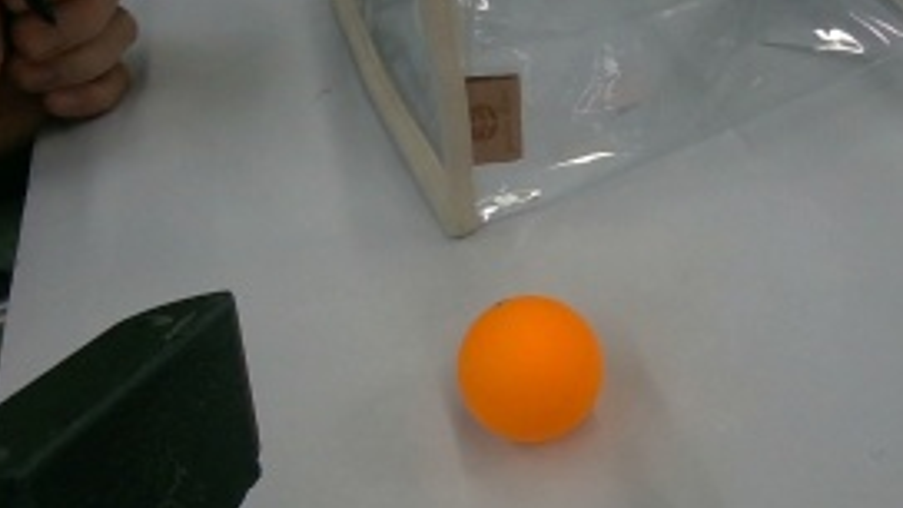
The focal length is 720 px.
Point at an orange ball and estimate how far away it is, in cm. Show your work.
Position in the image: (529, 370)
Edges: (532, 297), (532, 443)
Size in pixels = 443 - 297 = 146 px
Physical size ≈ 3.9 cm
Distance = focal length · physical size / size in pixels = 720 · 3.9 / 146 = 19.2 cm
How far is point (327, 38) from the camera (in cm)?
36.3
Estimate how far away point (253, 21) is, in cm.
38.1
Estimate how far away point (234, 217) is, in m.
0.283
